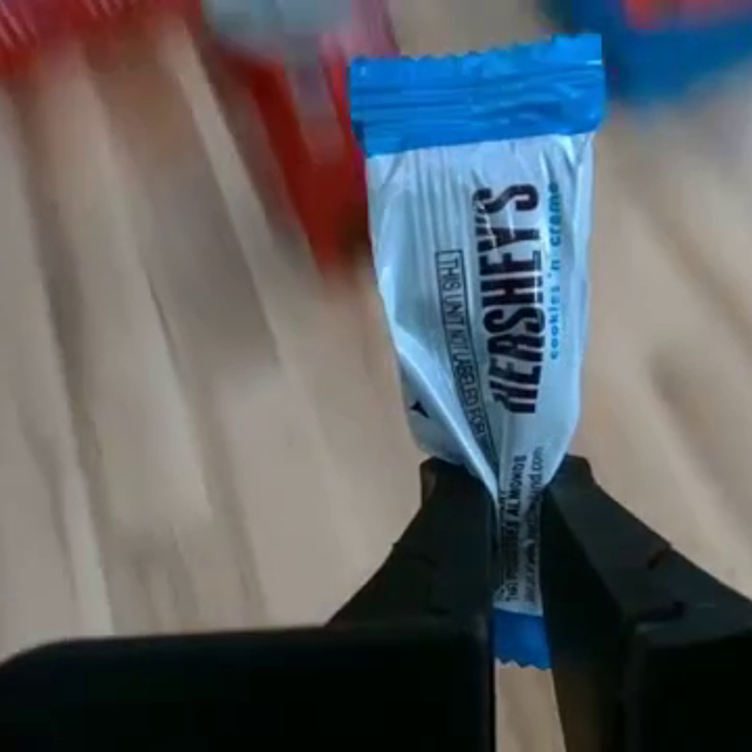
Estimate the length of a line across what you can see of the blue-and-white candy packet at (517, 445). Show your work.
Real span ≈ 8.4 cm
Edges: (473, 50), (543, 666)
Apparent span = sqrt((543 - 473)^2 + (666 - 50)^2) = 620 px
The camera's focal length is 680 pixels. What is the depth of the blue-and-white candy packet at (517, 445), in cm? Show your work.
Depth = focal length * real span / apparent span = 680 * 8.4 / 620 = 9.2 cm
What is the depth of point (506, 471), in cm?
9.7
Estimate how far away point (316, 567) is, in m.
0.247
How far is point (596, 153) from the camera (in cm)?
32.4
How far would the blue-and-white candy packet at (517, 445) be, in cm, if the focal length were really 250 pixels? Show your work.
Depth = focal length * real span / apparent span = 250 * 8.4 / 620 = 3.4 cm
